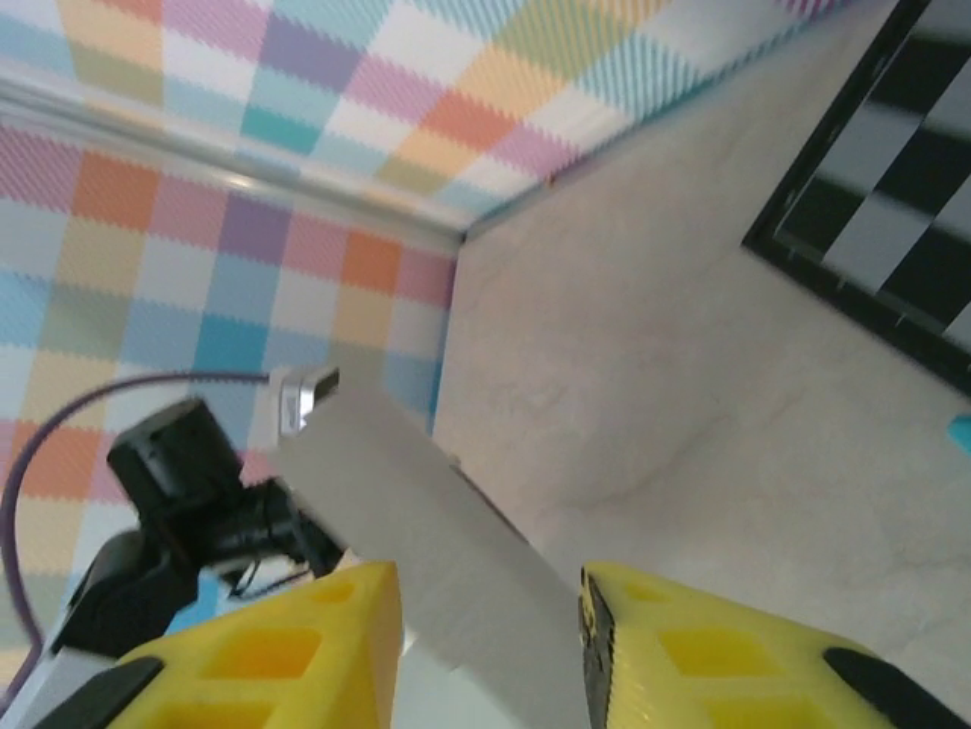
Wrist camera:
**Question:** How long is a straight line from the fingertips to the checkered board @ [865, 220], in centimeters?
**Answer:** That's about 32.6cm.

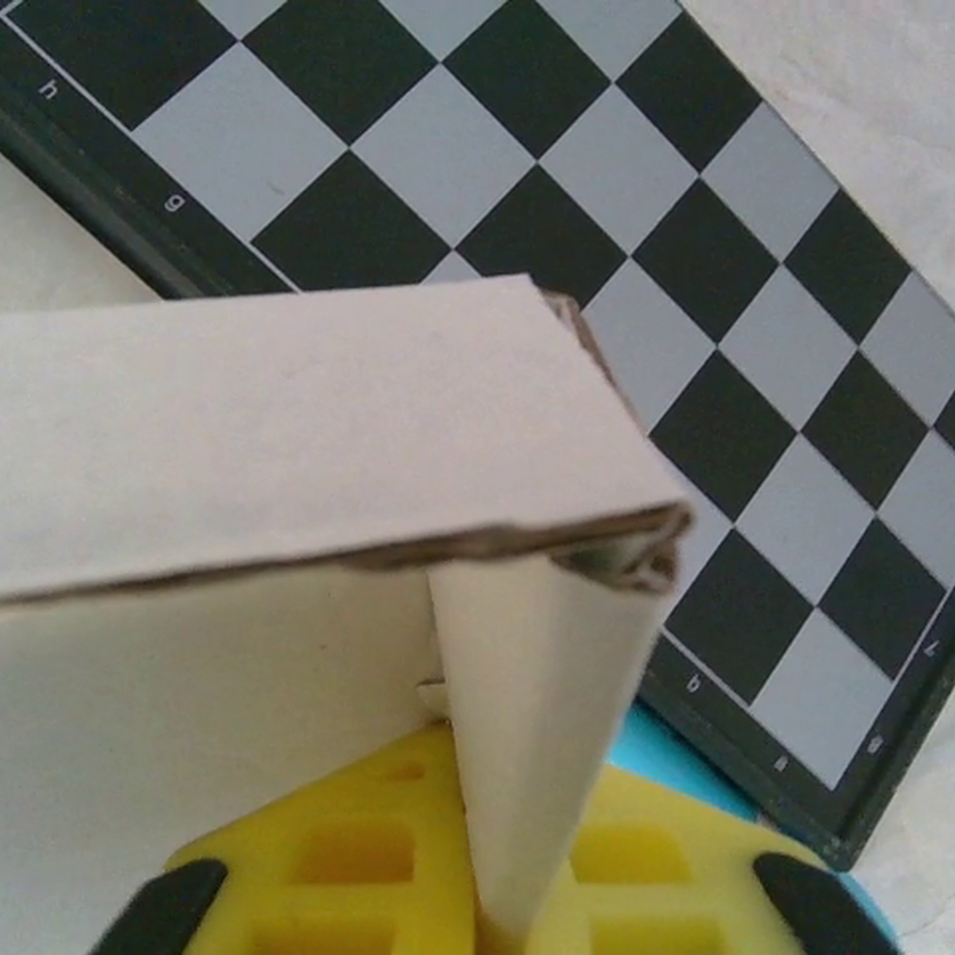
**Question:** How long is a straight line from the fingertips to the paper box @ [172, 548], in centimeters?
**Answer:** That's about 5.5cm.

